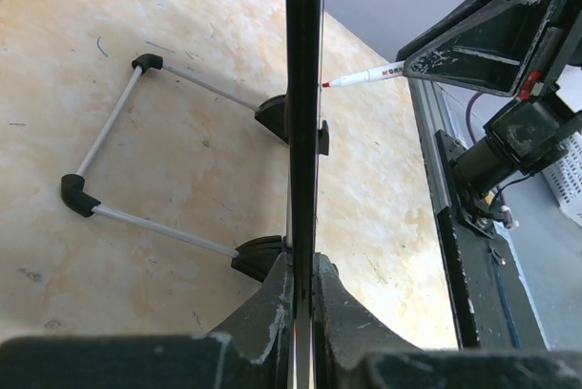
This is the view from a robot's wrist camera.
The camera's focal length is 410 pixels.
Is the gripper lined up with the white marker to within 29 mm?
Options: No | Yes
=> No
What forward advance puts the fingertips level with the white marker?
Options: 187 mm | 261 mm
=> 187 mm
